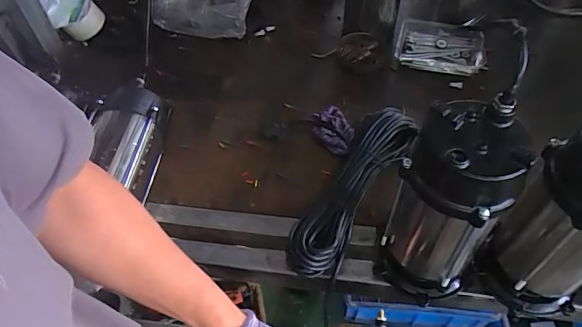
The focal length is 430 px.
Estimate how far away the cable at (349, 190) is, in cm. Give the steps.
Edges: (403, 110), (297, 273)
Real size: about 32.4 cm
Size in the image = sqrt((403 - 297)^2 + (273 - 110)^2) = 194 px
Distance from the camera = focal length * real size / size in the image = 430 * 32.4 / 194 = 71.8 cm
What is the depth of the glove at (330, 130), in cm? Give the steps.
Edges: (314, 112), (344, 155)
Real size: about 9.7 cm
Size in the image = sqrt((344 - 314)^2 + (155 - 112)^2) = 52 px
Distance from the camera = focal length * real size / size in the image = 430 * 9.7 / 52 = 80.2 cm
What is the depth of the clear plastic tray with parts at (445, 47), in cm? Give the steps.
Edges: (396, 42), (485, 54)
Real size: about 20.1 cm
Size in the image = sqrt((485 - 396)^2 + (54 - 42)^2) = 90 px
Distance from the camera = focal length * real size / size in the image = 430 * 20.1 / 90 = 96.0 cm
